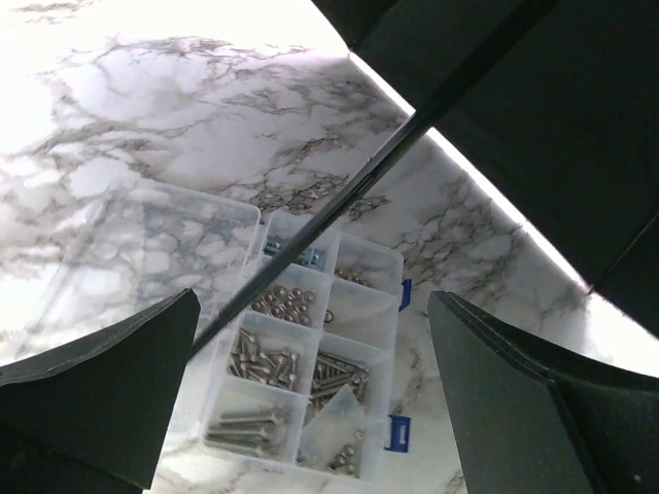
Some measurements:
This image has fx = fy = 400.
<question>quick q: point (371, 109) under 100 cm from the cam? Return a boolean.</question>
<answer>True</answer>
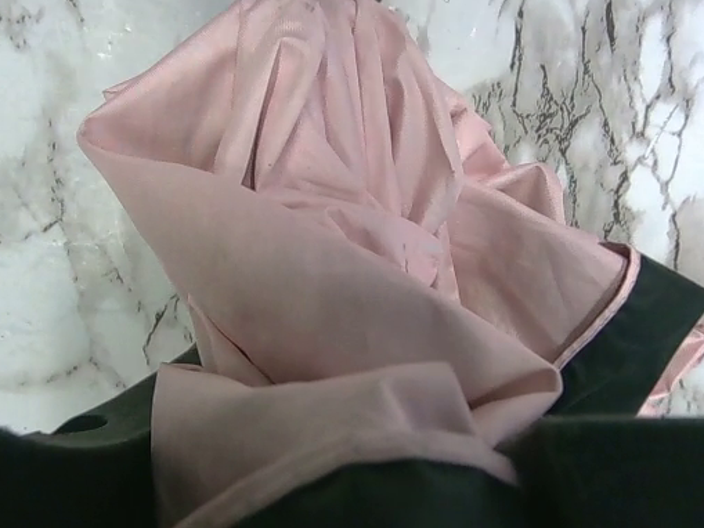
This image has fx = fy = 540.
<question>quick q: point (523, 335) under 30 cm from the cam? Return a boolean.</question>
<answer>True</answer>
